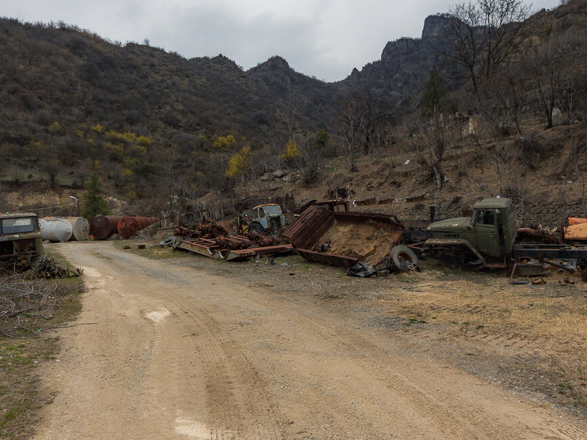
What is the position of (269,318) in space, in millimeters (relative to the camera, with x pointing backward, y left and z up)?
(-6760, 421, -1800)

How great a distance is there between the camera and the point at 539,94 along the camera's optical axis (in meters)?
23.4

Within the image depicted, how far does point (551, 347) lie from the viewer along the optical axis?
4731 mm

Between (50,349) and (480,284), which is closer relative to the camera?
(50,349)

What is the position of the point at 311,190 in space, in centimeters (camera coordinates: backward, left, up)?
(-3080, -159, 259)

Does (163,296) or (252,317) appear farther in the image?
(163,296)

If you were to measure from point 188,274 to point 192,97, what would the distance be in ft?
223

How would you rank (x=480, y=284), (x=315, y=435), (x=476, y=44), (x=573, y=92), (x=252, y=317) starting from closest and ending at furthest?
(x=315, y=435) → (x=252, y=317) → (x=480, y=284) → (x=573, y=92) → (x=476, y=44)

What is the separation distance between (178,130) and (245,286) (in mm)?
57185

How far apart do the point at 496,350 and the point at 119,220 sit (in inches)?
1182

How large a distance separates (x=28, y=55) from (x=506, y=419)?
82.7 metres

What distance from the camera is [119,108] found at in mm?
62390

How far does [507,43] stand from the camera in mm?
32779

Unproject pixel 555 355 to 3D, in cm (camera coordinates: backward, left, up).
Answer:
(-449, -335, -172)

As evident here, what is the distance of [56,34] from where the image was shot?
252 feet

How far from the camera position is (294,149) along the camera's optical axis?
41362 millimetres

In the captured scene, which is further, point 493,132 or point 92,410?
point 493,132

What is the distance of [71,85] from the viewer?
62811 mm

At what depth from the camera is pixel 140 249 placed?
2056cm

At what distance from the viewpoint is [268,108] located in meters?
77.2

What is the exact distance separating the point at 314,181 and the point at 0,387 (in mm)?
27874

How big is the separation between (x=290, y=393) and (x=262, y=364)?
2.75 feet

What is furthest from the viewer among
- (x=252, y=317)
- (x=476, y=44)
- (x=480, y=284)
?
(x=476, y=44)
